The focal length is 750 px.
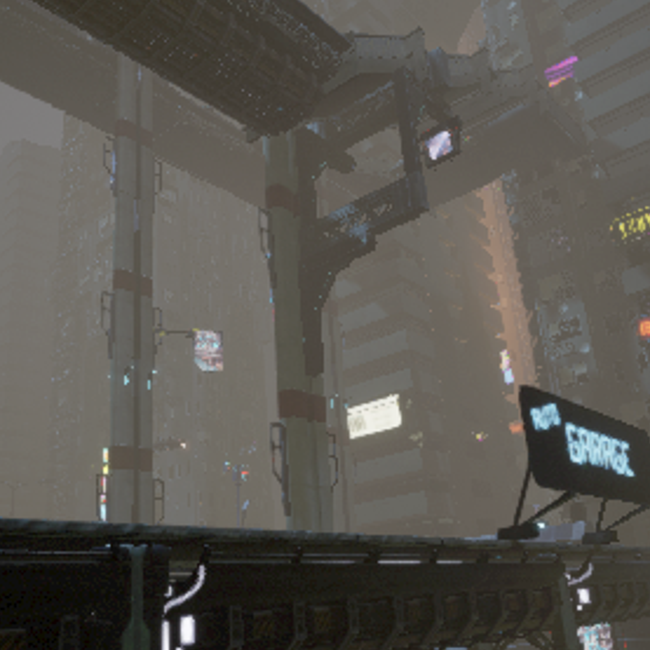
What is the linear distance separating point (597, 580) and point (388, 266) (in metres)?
39.2

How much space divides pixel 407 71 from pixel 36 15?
21875 mm

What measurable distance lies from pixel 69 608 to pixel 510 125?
42.6m

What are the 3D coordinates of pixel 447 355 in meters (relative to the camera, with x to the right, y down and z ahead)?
(9.78, 2.49, 59.68)

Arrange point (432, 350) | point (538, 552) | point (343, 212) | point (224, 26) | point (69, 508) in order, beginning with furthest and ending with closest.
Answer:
point (69, 508), point (432, 350), point (343, 212), point (224, 26), point (538, 552)

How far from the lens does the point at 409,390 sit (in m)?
55.1

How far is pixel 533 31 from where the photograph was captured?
56.0m

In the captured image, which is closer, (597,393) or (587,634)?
(587,634)

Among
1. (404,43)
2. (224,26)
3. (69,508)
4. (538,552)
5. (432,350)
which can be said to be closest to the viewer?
(538,552)

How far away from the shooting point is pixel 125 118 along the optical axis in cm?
4136

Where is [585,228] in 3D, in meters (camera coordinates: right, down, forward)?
(17.21, -6.29, 49.52)

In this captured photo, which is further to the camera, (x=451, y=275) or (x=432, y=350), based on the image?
(x=451, y=275)

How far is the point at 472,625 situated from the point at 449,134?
18838mm

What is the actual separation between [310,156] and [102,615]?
2596 cm

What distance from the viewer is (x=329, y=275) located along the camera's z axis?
30014mm

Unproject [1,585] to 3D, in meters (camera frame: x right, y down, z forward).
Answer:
(-3.49, 2.82, 8.06)

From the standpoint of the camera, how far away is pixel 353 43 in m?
27.2

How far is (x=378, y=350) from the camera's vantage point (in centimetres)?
5710

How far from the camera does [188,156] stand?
169 feet

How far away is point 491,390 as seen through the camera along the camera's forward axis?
6400 centimetres

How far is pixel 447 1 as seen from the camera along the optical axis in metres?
73.3

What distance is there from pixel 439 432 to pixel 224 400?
31.1 m

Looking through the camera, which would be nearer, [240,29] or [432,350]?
[240,29]
